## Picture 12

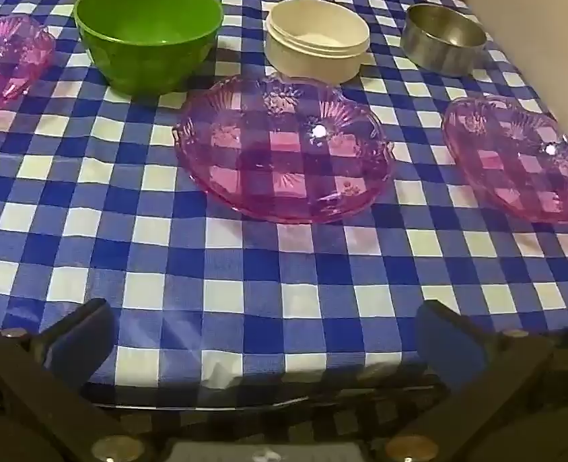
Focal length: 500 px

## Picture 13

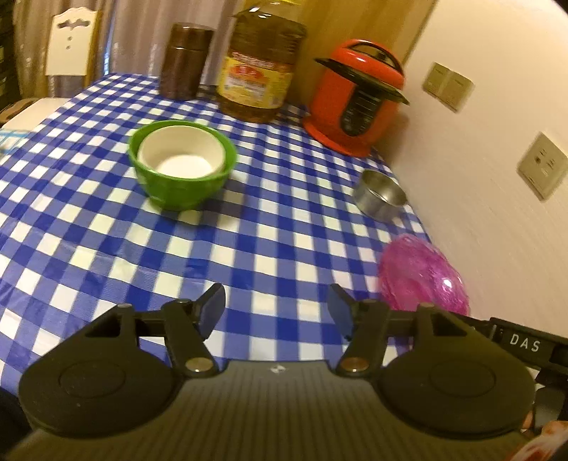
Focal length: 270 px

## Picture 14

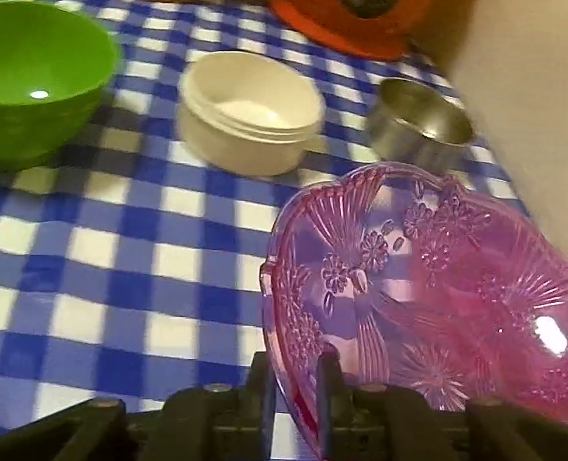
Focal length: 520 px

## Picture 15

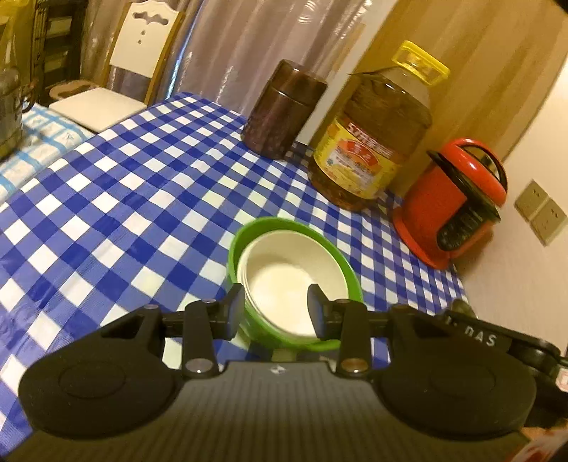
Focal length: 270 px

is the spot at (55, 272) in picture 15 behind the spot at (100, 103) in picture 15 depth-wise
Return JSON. {"estimate": false}
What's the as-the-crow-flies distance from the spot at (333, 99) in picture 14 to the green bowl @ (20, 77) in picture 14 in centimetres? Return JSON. {"estimate_cm": 31.7}
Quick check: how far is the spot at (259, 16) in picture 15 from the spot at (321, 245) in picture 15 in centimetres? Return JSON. {"estimate_cm": 140.0}
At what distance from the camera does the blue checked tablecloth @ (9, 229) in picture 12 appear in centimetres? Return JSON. {"estimate_cm": 34.4}
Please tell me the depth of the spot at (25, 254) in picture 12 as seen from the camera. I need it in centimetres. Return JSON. {"estimate_cm": 33.3}
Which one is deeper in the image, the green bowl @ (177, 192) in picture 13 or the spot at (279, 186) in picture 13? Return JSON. {"estimate": "spot at (279, 186) in picture 13"}
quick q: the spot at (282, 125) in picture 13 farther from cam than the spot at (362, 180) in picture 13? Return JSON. {"estimate": true}
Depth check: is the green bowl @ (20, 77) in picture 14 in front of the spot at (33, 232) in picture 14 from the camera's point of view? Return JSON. {"estimate": false}
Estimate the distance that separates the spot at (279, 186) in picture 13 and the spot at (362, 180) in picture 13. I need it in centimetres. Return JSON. {"estimate_cm": 15.5}
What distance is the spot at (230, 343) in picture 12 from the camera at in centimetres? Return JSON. {"estimate_cm": 32.3}
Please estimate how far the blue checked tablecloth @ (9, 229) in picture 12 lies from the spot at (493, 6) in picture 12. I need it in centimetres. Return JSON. {"estimate_cm": 73.4}
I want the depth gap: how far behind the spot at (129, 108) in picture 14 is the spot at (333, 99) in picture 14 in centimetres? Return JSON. {"estimate_cm": 12.6}
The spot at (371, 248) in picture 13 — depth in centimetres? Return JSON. {"estimate_cm": 42.2}
